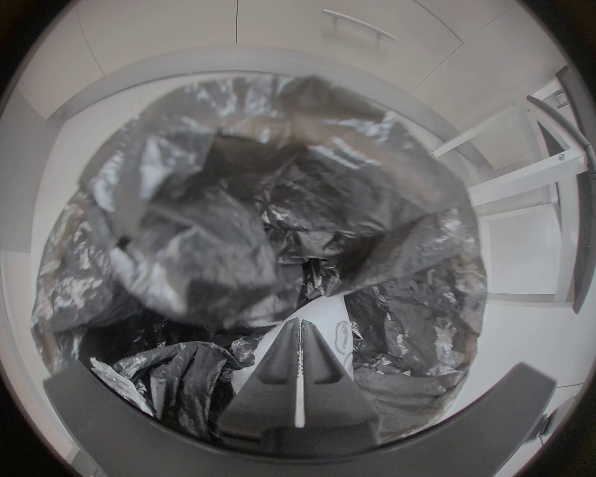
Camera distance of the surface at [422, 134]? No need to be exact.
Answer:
About 0.45 meters from the camera.
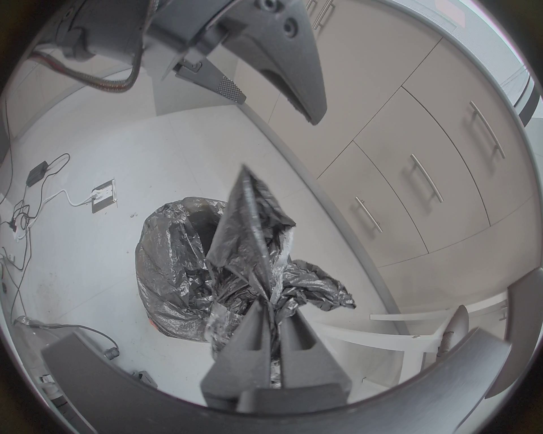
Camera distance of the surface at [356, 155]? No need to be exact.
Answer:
About 0.42 meters from the camera.
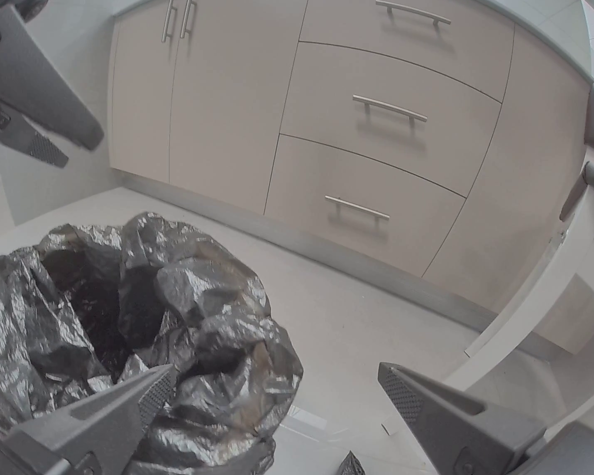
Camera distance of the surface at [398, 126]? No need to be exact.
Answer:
About 0.41 meters from the camera.
